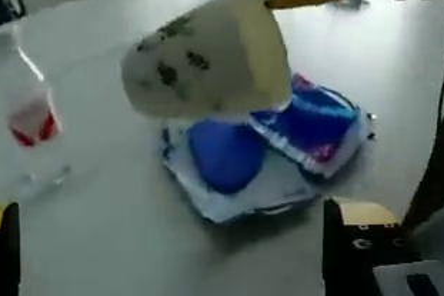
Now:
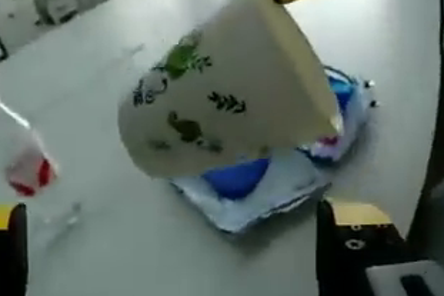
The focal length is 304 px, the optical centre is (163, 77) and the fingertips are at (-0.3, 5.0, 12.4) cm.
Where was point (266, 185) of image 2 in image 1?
[255, 186]
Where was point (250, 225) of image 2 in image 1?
[233, 220]
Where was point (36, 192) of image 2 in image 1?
[36, 144]
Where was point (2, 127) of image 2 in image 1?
[10, 79]
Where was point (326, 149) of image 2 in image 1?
[318, 166]
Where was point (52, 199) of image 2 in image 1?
[47, 154]
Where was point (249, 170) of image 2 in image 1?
[241, 168]
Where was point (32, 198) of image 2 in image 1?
[31, 149]
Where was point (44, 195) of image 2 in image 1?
[44, 148]
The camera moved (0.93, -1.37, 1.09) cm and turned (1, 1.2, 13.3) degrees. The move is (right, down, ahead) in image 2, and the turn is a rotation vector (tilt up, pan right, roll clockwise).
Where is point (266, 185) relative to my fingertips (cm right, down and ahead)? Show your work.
Same point in image 1: (255, 186)
Lens distortion: too large to triangulate
Depth by eye: about 26.1 cm
Right of the camera: about 9.7 cm
Down from the camera: about 10.1 cm
From the fingertips = (right, down, depth) - fingertips = (9.7, 10.1, 26.1) - (-0.3, 5.0, 12.4) = (10.0, 5.1, 13.7) cm
Would closing now pinch that exact spot? no
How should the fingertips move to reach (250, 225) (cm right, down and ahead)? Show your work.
Same point in image 1: (233, 220)
Lens distortion: too large to triangulate
Depth by eye: about 21.2 cm
Right of the camera: about 6.9 cm
Down from the camera: about 11.6 cm
From the fingertips = (right, down, depth) - fingertips = (6.9, 11.6, 21.2) - (-0.3, 5.0, 12.4) = (7.2, 6.6, 8.8) cm
Would closing now pinch that exact spot? no
